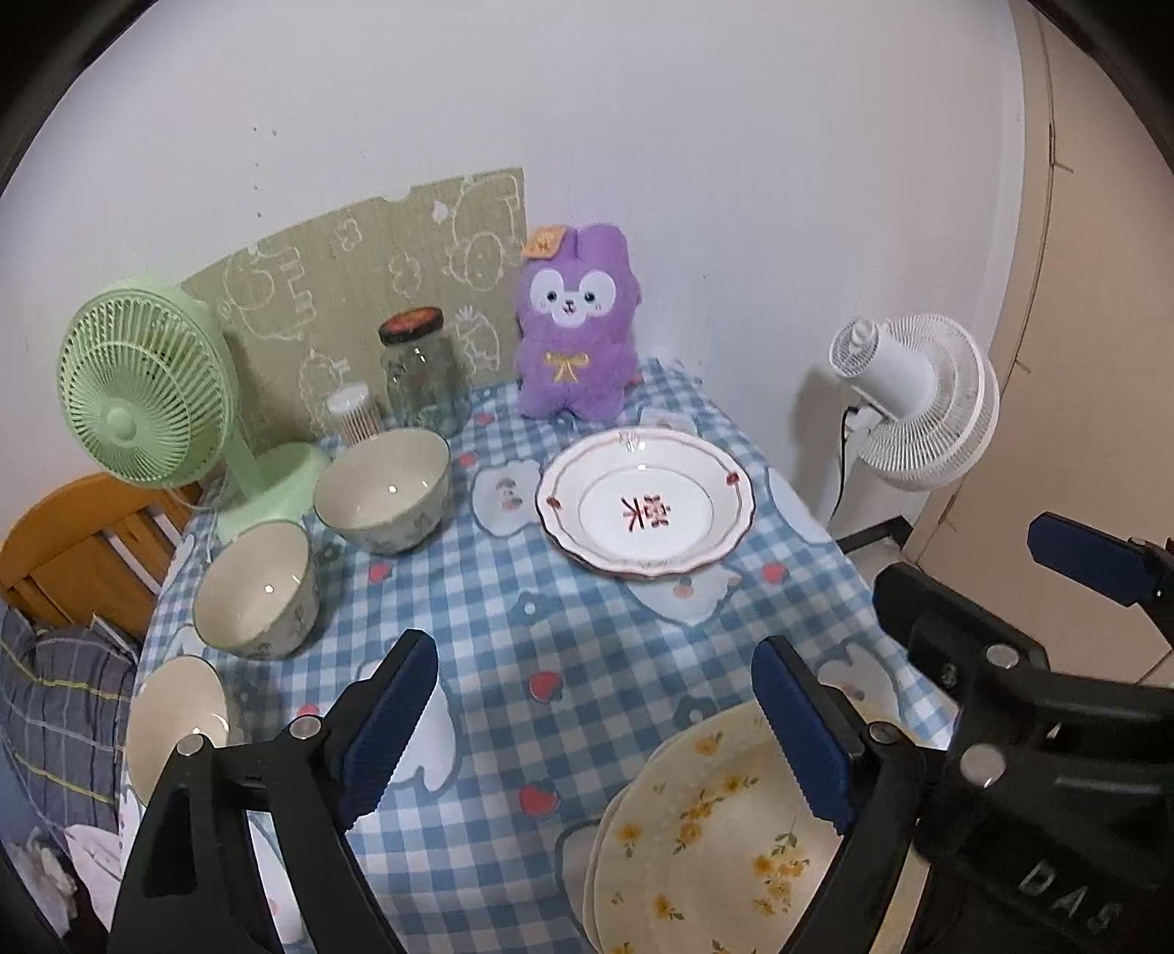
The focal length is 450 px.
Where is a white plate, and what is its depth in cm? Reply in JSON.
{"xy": [637, 501], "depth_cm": 39.2}
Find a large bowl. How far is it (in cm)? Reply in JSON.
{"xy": [385, 494], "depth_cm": 38.3}
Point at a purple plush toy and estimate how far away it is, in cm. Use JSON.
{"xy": [580, 296], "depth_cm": 42.3}
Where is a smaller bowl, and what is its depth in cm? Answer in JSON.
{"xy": [254, 607], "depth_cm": 30.3}
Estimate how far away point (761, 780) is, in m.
0.211
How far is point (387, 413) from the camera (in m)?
0.532
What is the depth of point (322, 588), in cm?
34.7
